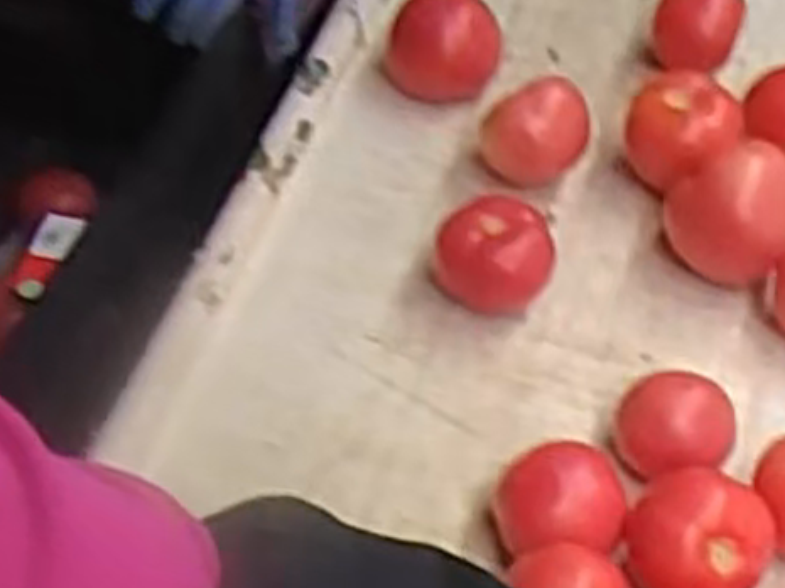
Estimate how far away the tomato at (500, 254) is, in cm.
72.6
